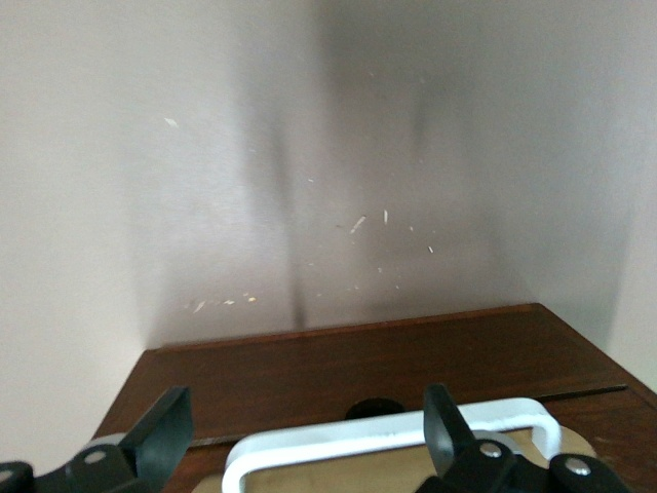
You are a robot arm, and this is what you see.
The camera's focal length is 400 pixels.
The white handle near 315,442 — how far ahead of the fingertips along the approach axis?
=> 14 mm
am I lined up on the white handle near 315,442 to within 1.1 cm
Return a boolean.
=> false
